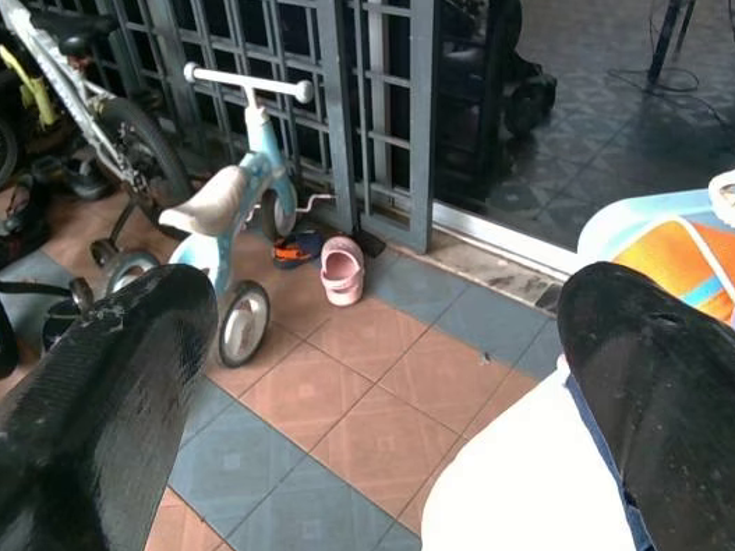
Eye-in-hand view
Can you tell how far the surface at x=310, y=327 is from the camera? Roughly 126.7 cm.
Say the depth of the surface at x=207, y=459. Roughly 105.4 cm.
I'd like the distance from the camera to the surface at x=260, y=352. Roughly 122.6 cm.
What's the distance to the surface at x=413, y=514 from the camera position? Roughly 95.6 cm.
